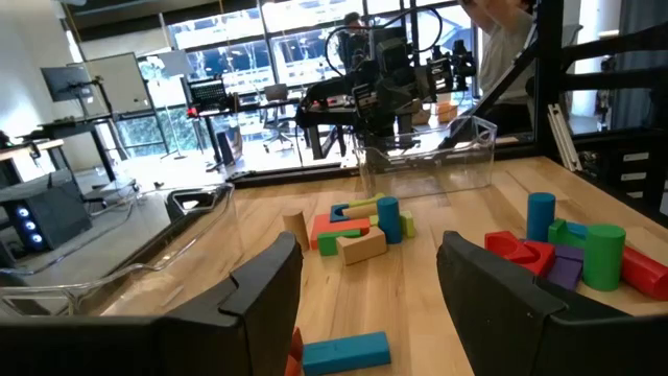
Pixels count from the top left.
- How much distance lies between the blue block @ column 360, row 351 and the green cylinder @ column 606, row 235, point to point?
- about 24.3 cm
- Need to know how long the green cylinder is before moving on.
- about 5.9 cm
- Could you estimate how far the blue block @ column 360, row 351 is from the camera?
- about 27.5 cm
